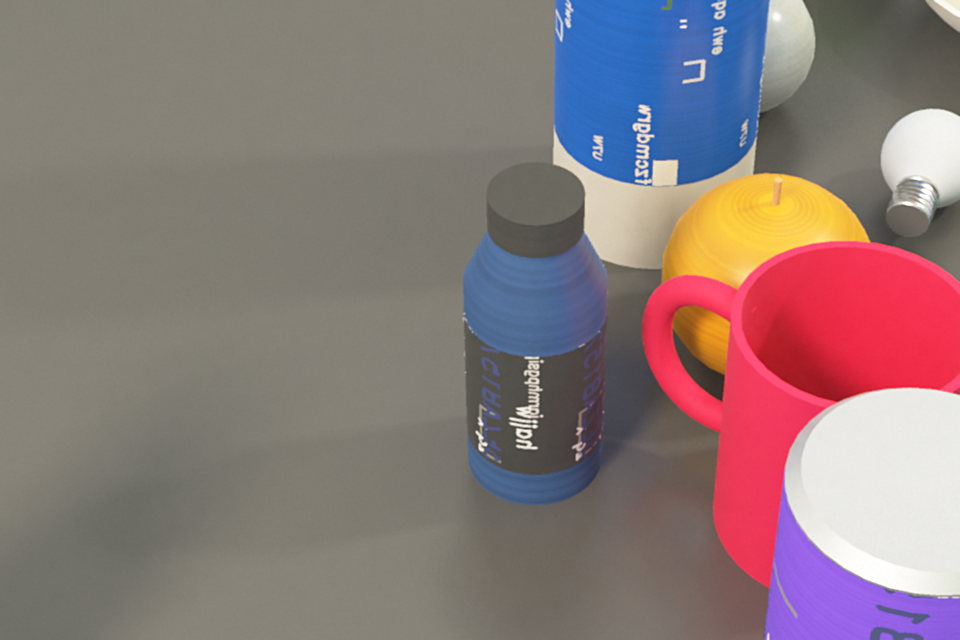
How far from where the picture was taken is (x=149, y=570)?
26.37 inches

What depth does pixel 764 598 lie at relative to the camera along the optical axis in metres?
0.66

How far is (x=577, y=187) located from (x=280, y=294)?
0.18m

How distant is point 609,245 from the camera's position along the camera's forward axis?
0.77 metres

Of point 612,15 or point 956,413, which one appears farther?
point 612,15

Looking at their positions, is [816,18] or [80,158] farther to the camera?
[816,18]

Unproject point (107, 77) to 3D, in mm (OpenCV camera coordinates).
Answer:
(-156, -102, 866)

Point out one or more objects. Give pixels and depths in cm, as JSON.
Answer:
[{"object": "bulb", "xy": [921, 169], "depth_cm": 76.8}]

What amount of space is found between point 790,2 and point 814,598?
1.085ft

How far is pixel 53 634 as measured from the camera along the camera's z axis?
65.1 cm

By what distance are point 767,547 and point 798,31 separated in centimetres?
24.5

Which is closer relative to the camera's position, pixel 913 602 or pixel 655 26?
pixel 913 602

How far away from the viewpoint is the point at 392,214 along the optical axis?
2.619 feet

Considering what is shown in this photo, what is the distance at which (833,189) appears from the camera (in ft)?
2.64

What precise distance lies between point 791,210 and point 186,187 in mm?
252

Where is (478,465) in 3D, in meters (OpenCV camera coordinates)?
(-0.001, 0.049, 0.690)

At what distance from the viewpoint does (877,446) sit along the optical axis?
0.55 metres

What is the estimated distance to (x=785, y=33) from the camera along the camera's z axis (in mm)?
803
